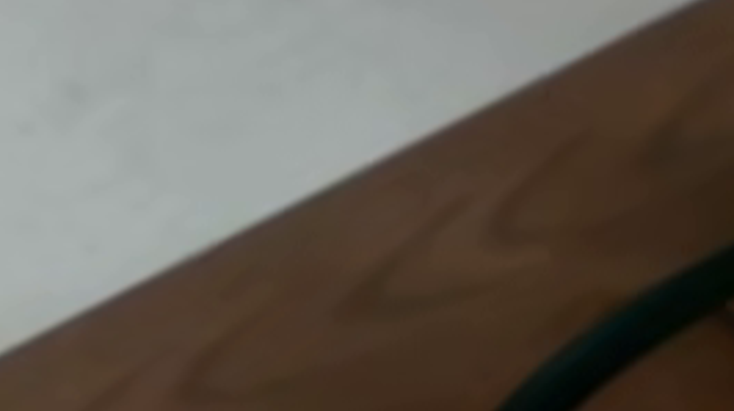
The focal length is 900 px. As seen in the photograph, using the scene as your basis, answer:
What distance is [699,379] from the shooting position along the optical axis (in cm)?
43.0

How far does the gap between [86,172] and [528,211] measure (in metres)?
0.26

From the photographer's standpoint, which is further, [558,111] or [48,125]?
[558,111]

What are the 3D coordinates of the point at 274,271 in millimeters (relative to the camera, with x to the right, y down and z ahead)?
(-58, 41, 562)

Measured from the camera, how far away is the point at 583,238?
508 millimetres

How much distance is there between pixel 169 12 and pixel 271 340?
7.66 inches

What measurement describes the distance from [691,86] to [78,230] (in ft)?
1.28

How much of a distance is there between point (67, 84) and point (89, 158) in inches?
1.99

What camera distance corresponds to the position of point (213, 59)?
1.675ft

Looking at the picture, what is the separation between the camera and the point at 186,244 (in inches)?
23.03

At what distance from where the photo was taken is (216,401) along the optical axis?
20.04 inches

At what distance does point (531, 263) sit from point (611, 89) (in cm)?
14.6

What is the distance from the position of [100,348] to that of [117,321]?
2.1 centimetres

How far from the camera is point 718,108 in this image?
541 millimetres

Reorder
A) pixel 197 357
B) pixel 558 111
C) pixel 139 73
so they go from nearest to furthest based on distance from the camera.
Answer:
pixel 139 73 → pixel 197 357 → pixel 558 111

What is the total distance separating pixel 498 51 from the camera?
1.902 ft

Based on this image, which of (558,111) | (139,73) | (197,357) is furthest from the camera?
(558,111)

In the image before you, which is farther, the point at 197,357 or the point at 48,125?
the point at 197,357

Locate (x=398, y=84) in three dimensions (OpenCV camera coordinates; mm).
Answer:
(20, -77, 567)

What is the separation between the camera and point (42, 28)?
46.7 cm

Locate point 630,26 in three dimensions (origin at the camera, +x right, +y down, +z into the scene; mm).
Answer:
(179, -122, 606)

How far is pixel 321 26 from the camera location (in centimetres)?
52.3
